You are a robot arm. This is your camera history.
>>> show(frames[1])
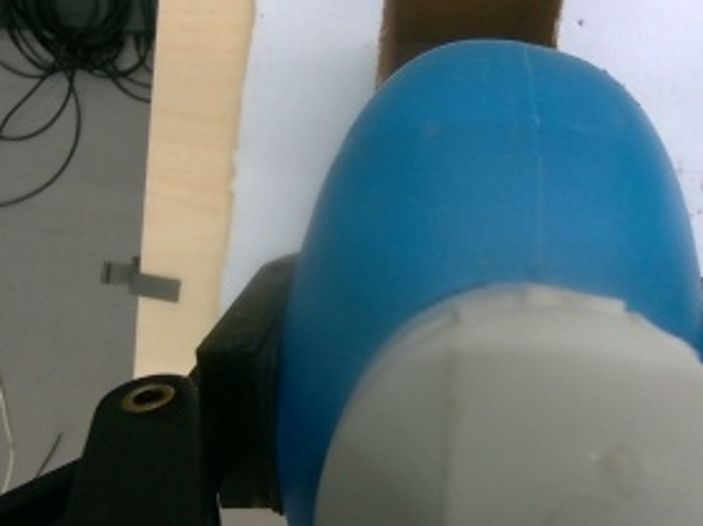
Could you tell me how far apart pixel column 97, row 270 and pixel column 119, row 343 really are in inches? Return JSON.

{"value_in": 6.4}

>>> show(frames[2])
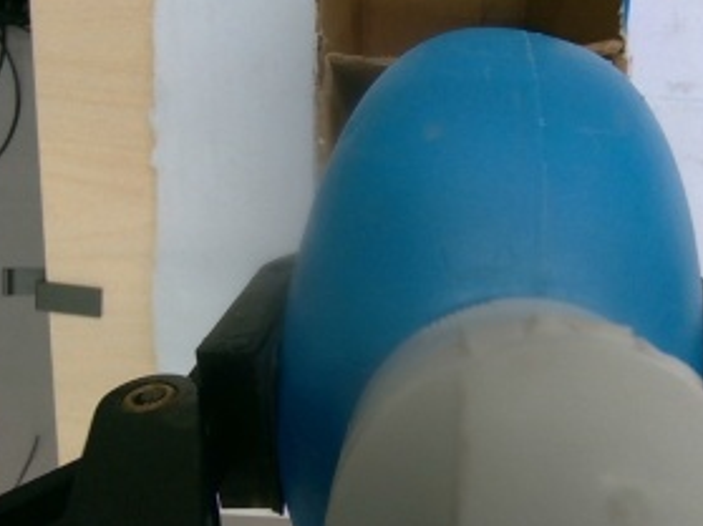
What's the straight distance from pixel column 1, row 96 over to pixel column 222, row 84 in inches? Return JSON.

{"value_in": 35.7}

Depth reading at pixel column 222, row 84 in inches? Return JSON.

{"value_in": 13.8}

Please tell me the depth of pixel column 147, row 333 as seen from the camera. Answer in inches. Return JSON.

{"value_in": 15.8}

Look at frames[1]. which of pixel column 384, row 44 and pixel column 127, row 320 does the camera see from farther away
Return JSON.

{"value": "pixel column 127, row 320"}

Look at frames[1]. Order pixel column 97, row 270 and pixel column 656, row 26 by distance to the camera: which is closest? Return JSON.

{"value": "pixel column 656, row 26"}

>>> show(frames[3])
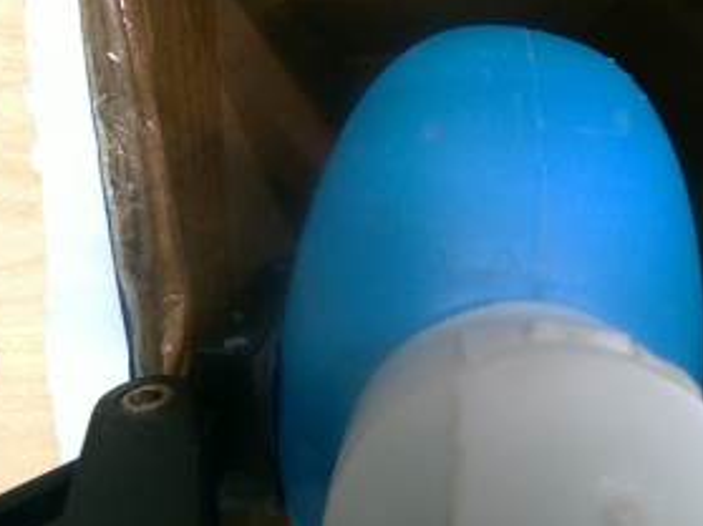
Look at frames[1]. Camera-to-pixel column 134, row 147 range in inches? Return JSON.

{"value_in": 46.4}

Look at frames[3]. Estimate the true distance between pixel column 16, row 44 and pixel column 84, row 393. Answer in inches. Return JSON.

{"value_in": 6.3}

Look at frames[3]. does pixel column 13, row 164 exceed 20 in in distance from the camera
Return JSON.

{"value": false}

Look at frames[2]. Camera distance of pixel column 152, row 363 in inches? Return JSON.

{"value_in": 15.9}

